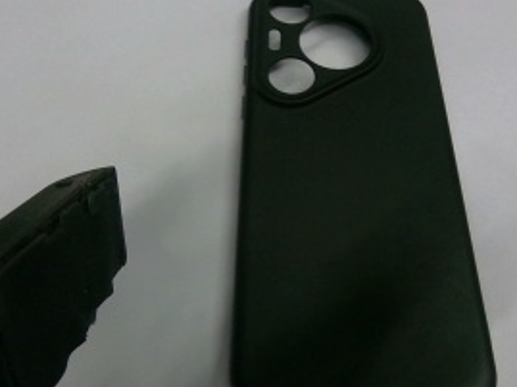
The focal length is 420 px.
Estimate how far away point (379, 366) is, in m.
0.118
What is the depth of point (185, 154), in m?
0.155
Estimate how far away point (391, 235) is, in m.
0.135
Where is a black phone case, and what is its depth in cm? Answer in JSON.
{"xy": [360, 320], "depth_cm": 12.3}
